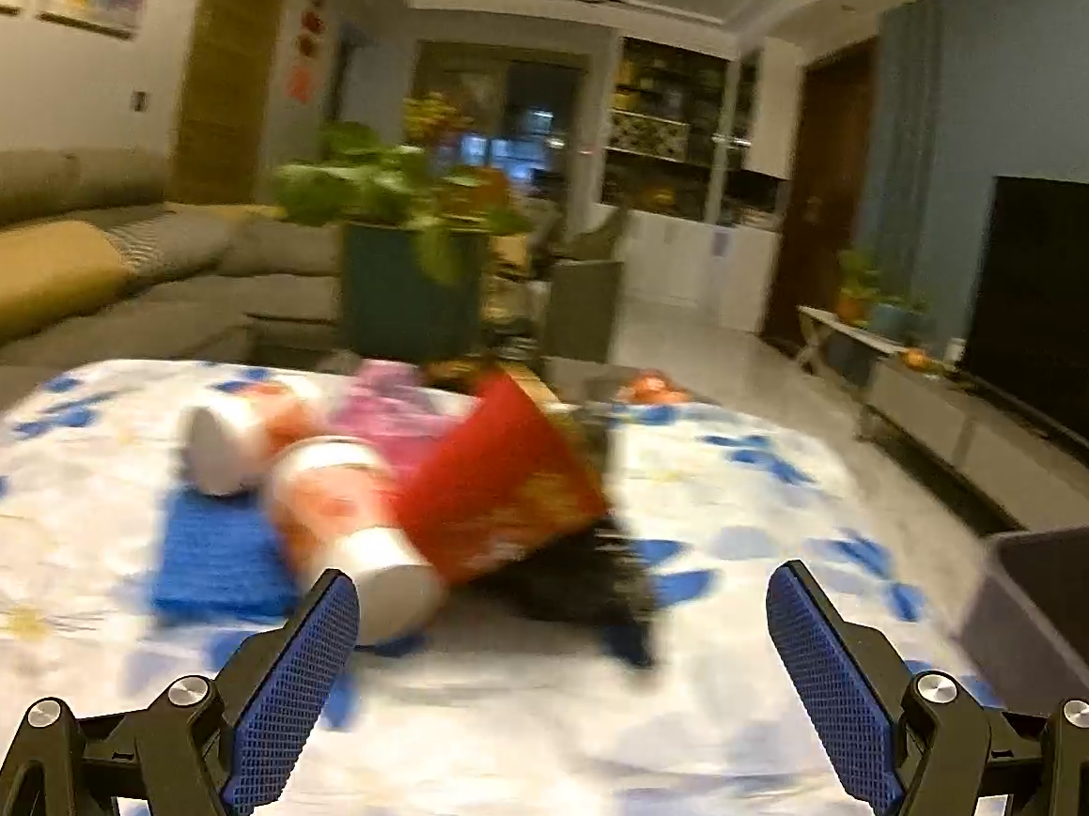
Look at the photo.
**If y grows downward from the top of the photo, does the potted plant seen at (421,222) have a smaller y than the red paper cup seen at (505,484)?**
Yes.

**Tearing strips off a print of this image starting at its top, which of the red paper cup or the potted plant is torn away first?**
The potted plant.

